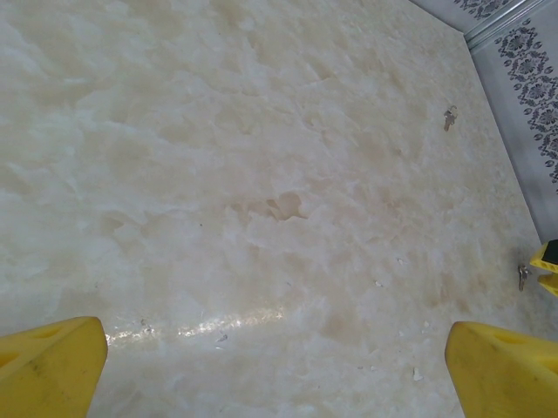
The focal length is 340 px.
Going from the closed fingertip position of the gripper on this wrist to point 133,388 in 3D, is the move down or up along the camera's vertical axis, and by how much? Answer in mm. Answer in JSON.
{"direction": "down", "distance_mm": 72}

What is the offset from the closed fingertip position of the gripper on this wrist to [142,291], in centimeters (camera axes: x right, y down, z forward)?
(-8.6, 1.8, 12.9)

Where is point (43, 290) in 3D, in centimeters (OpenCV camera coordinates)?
(-13.1, 4.5, 19.3)

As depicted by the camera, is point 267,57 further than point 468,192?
No

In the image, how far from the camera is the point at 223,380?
234 mm

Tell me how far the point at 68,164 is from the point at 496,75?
870 millimetres

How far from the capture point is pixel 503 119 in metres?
0.739

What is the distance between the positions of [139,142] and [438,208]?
0.391m

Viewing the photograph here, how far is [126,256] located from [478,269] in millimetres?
460

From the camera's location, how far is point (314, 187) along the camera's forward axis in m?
0.342

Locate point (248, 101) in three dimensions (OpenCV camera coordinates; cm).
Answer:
(-2.3, -10.6, 32.9)

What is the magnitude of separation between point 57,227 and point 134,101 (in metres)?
0.113

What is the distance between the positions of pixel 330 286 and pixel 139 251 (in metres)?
0.169

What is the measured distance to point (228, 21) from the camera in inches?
13.75

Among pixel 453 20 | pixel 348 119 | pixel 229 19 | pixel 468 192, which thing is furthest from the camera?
pixel 453 20

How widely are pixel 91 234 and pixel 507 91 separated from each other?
85.7 centimetres

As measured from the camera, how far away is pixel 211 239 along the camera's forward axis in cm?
26.3

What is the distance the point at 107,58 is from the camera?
0.856 ft

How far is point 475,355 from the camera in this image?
3.23 inches

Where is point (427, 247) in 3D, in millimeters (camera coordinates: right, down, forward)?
(190, 44, 420)

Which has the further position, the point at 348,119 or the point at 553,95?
the point at 553,95

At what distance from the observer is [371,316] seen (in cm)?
33.1

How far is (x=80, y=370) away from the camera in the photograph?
84 mm

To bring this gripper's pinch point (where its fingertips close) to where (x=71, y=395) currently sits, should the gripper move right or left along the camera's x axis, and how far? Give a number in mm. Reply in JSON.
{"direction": "left", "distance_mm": 49}

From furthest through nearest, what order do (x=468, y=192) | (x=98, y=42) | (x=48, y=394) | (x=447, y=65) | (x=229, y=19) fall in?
(x=447, y=65) → (x=468, y=192) → (x=229, y=19) → (x=98, y=42) → (x=48, y=394)

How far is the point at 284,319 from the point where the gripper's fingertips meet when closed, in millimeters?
190

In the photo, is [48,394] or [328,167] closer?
[48,394]
